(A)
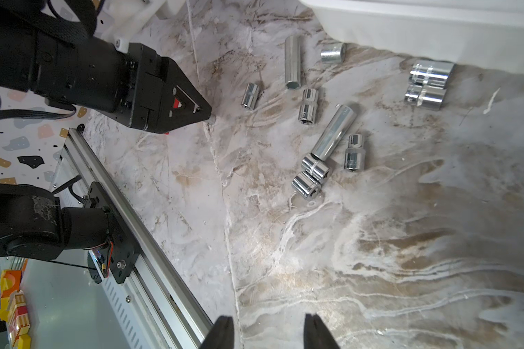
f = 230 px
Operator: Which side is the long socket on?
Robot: Right
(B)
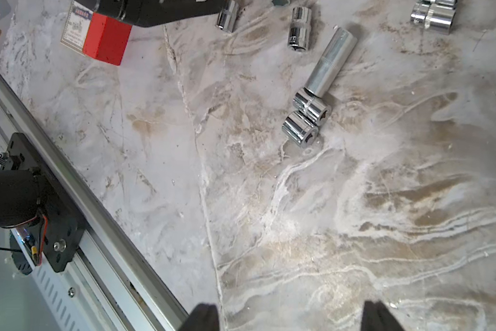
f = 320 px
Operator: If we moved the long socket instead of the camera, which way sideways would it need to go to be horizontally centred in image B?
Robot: Left
